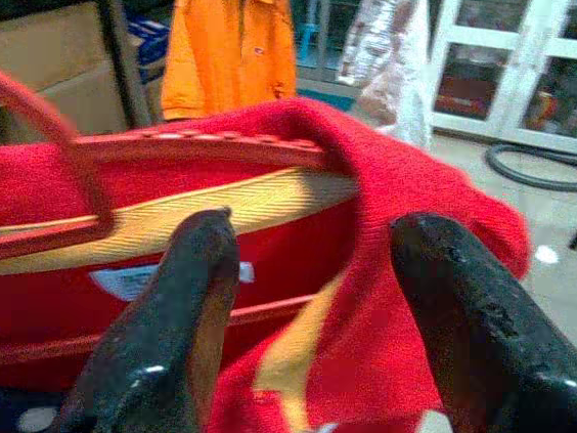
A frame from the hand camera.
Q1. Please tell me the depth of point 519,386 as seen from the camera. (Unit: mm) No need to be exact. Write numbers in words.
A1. Fifty-seven millimetres

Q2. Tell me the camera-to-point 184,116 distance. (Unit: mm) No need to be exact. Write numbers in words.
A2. Seven hundred seventy-seven millimetres

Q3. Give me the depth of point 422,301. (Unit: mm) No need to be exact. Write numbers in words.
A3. Eighty-six millimetres

